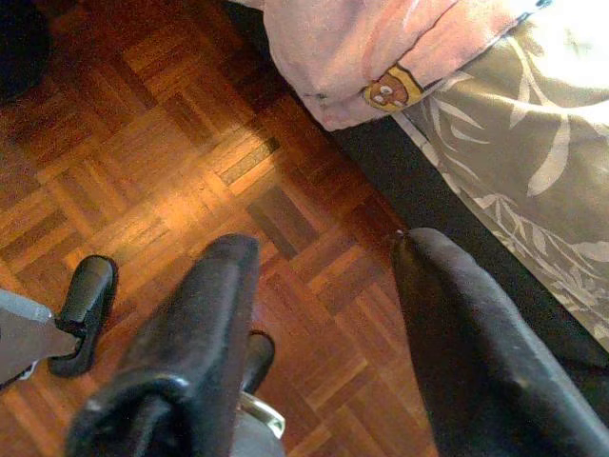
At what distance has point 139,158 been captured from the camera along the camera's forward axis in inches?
27.56

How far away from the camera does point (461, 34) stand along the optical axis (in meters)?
0.31

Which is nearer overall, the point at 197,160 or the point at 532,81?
the point at 532,81

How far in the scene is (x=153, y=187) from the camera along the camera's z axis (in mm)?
696

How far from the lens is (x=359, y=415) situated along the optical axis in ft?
2.22

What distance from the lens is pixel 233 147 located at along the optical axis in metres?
0.71

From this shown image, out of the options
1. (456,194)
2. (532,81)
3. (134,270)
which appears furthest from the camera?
(134,270)

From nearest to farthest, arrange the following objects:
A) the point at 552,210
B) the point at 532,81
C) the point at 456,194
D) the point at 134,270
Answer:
the point at 532,81, the point at 552,210, the point at 456,194, the point at 134,270

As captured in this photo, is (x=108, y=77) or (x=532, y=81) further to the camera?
(x=108, y=77)

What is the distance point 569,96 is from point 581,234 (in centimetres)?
13.5

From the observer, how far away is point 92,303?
62.0cm

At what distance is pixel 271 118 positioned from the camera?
2.376ft

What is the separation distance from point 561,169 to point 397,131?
18.9cm

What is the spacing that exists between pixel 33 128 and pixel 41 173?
8.7cm

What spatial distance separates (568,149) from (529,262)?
0.591 feet

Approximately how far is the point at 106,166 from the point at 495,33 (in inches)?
25.49

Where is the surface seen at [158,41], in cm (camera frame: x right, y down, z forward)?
(-27.3, -35.1, 72.5)

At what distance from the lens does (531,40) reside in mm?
296

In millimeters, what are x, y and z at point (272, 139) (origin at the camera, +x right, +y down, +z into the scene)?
(-54, -162, 721)

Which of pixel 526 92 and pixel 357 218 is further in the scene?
pixel 357 218

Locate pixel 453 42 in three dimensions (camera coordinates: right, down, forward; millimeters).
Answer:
(125, -150, 311)

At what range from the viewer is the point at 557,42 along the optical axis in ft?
0.96

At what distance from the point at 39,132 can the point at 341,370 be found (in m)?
0.70
